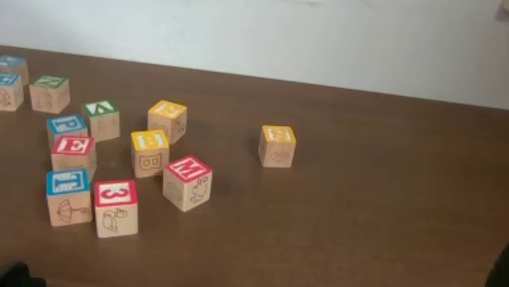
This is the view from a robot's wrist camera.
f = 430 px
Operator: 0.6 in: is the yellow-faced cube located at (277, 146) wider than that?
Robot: Yes
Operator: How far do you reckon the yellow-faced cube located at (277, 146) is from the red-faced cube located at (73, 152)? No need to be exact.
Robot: 7 in
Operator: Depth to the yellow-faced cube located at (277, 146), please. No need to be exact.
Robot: 17 in
